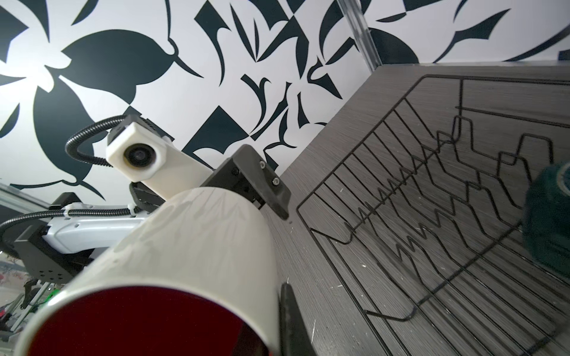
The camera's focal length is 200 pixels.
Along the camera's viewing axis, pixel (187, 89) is 0.58 m out.
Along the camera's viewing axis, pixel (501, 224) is 0.28 m out.
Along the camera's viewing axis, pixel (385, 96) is 0.57 m out.
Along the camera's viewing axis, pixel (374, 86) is 0.62 m out.
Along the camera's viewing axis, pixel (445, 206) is 0.33 m out.
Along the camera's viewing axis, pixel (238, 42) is 0.57 m out.
